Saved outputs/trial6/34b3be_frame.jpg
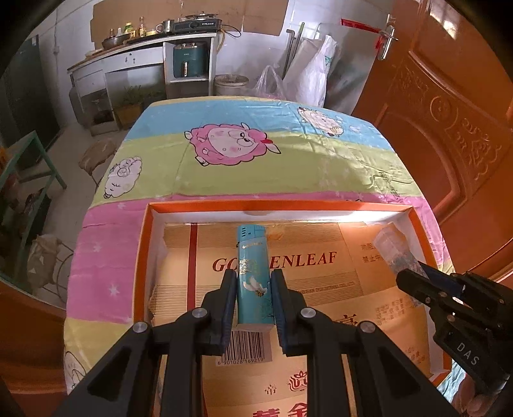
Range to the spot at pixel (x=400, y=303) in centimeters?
It's roughly 15.6 cm from the lens.
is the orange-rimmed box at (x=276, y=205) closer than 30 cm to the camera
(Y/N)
Y
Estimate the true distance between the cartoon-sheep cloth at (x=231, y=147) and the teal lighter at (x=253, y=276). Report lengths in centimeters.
Somewhere around 18.7 cm.
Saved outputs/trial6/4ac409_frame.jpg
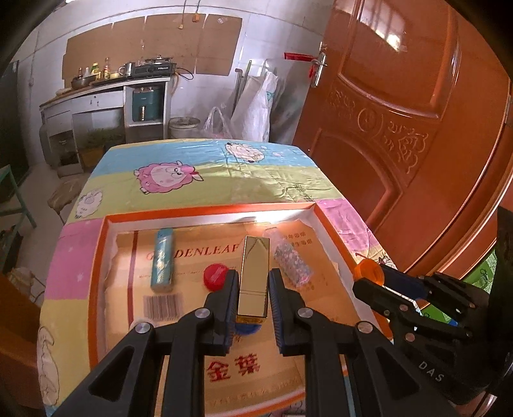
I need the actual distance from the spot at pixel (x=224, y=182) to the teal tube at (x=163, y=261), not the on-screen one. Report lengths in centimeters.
Approximately 19.0 cm.
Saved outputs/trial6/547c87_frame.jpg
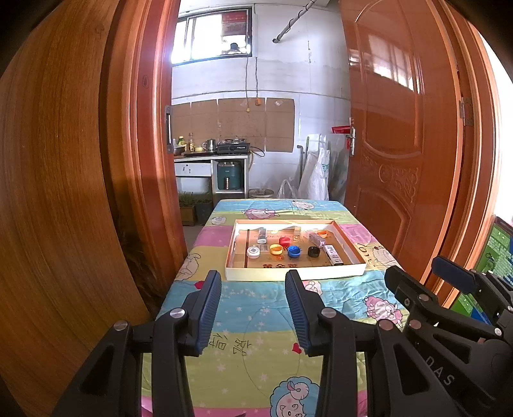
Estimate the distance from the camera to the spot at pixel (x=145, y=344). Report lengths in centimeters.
Roughly 6.2 cm.
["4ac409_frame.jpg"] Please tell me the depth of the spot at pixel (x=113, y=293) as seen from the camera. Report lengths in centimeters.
Depth: 15.8 cm.
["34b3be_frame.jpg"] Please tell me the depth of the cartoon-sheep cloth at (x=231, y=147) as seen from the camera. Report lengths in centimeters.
It's roughly 24.9 cm from the lens.
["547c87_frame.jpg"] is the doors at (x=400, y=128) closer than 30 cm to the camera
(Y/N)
N
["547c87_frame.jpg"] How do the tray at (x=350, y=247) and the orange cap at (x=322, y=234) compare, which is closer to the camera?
The tray is nearer the lens.
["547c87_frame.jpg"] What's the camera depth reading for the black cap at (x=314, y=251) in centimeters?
Its depth is about 45.2 cm.
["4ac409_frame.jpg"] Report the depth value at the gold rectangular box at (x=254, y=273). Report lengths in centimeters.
Estimated at 12.2 cm.
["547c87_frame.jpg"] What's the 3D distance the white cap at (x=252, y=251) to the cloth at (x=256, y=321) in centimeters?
About 17.9 cm.
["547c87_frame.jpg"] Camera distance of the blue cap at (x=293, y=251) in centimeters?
Close to 46.0 cm.
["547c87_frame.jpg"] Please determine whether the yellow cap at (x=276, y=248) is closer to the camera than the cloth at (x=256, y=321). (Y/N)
N
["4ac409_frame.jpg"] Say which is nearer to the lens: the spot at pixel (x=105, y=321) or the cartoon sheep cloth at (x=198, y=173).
Pretty sure it's the spot at pixel (x=105, y=321).
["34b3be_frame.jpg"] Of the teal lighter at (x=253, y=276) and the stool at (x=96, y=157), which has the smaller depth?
That's the teal lighter.
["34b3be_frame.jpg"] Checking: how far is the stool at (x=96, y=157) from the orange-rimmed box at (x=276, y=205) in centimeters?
Estimated: 104.9 cm.
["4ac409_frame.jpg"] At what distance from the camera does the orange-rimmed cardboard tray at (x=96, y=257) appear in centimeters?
It's about 15.6 cm away.
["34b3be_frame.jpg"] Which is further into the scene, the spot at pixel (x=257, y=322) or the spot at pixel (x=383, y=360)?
My answer is the spot at pixel (x=257, y=322).
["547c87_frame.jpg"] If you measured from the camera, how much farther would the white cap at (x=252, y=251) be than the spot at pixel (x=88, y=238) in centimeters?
28.0 cm.
